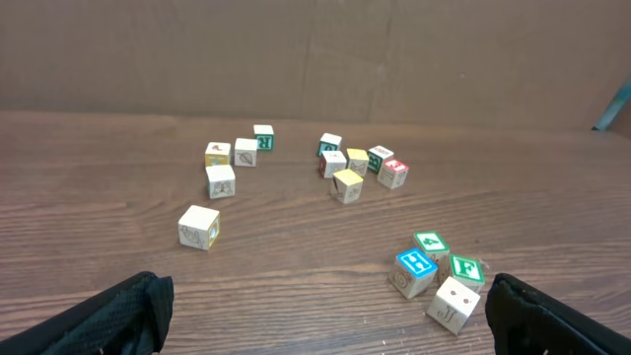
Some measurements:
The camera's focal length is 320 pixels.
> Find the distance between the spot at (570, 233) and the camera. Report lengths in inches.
around 17.3 in
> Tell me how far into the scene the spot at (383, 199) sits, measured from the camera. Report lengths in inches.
around 17.4 in
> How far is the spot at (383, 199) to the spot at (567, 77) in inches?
around 25.0 in
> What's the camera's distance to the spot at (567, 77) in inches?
around 29.1 in
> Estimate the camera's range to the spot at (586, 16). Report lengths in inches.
around 26.1 in
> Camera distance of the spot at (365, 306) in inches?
around 11.5 in
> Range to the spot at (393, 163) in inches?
around 18.6 in
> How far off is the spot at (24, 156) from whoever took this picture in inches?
around 16.0 in
